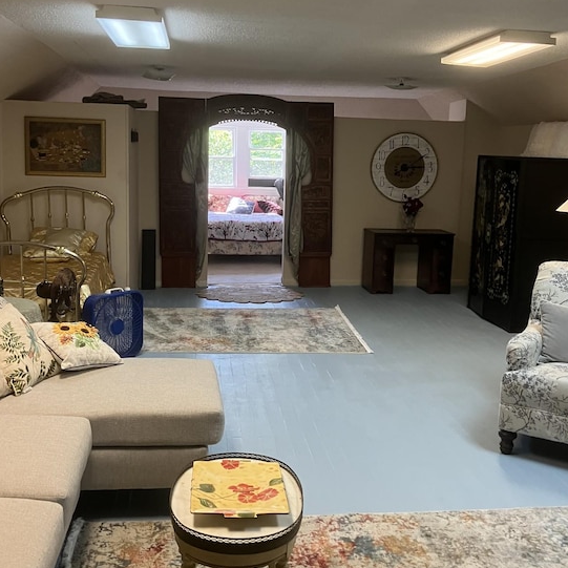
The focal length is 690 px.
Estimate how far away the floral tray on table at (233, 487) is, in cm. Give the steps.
Endpoints: (190, 489), (285, 489)
True size ~ 30.0 cm
Apparent size = 285 - 190 = 95 px
Depth = focal length * true size / apparent size = 690 * 30.0 / 95 = 217.9 cm
